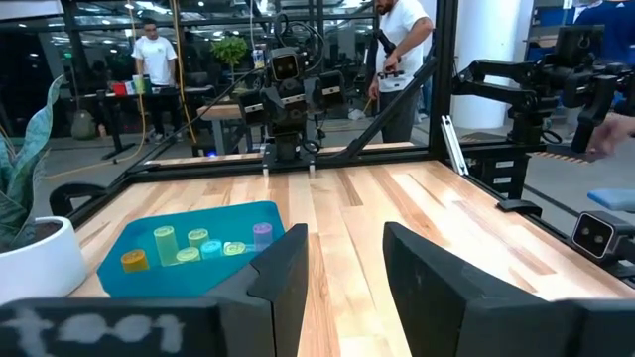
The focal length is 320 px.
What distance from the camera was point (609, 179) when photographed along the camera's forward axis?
8.481 ft

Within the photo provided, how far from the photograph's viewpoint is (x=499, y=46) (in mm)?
3673

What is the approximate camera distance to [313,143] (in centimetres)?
76.0

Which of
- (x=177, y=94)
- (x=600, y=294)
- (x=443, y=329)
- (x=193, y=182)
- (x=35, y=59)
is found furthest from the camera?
(x=35, y=59)

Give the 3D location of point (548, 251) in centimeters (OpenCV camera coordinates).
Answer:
(29.9, 9.1, 41.6)

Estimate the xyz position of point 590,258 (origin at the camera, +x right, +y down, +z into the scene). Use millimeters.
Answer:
(334, 95, 391)

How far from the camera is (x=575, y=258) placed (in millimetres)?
399

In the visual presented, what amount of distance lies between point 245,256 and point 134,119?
4.127 metres

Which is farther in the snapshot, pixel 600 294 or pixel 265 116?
pixel 265 116

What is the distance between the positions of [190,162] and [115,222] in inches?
11.49

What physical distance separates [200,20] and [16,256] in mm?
4140

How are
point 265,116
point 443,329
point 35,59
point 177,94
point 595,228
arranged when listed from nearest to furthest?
1. point 443,329
2. point 595,228
3. point 265,116
4. point 177,94
5. point 35,59

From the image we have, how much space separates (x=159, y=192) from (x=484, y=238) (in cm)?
61.4

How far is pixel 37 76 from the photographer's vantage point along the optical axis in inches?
148.43

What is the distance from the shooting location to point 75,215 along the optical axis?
0.554m

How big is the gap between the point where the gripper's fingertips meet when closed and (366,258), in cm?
32.7

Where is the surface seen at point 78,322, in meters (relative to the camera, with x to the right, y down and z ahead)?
(-0.027, 0.016, 0.035)

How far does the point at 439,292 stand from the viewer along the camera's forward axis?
0.069 meters

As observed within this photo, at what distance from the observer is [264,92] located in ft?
1.806

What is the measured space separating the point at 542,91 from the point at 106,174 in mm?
3544

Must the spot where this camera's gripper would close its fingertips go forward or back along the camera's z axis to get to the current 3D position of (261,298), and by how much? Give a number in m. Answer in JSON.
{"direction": "back", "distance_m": 0.051}

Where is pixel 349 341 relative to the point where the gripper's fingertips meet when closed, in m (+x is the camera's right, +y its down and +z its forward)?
(0.018, 0.131, 0.190)

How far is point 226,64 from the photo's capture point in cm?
247.0

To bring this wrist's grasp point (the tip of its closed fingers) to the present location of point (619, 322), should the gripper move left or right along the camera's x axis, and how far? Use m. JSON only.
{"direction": "right", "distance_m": 0.025}

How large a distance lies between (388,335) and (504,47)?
4314mm

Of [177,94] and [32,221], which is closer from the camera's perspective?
[32,221]

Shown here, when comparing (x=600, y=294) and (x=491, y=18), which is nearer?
(x=600, y=294)
